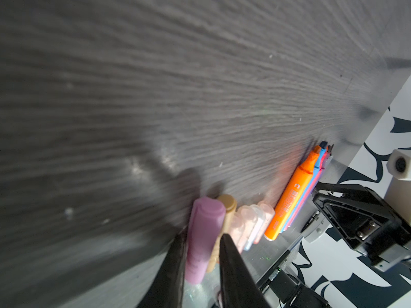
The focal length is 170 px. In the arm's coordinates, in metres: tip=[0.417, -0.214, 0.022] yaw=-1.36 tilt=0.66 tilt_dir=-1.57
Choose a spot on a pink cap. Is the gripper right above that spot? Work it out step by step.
Pink cap: at (206, 222)
Going straight down, the gripper lands at: (199, 246)
Error right in the image ≈ 0.002 m
Error up in the image ≈ 0.024 m
Image right, in the arm's axes = (cos(yaw), sin(yaw)) = (cos(-1.36), sin(-1.36)) = (0.209, -0.978)
Image up, in the arm's axes = (-sin(yaw), cos(yaw)) = (0.978, 0.209)
Move = error right × image right + error up × image up = 0.002 × (0.209, -0.978) + 0.024 × (0.978, 0.209) = (0.024, 0.003) m
Goal = tip + move = (0.417, -0.214) + (0.024, 0.003) = (0.441, -0.211) m
Distance to move = √(0.024² + 0.003²) = 0.024 m
Lined up (within 0.02 m)? 0.024 ≥ 0.02, so no
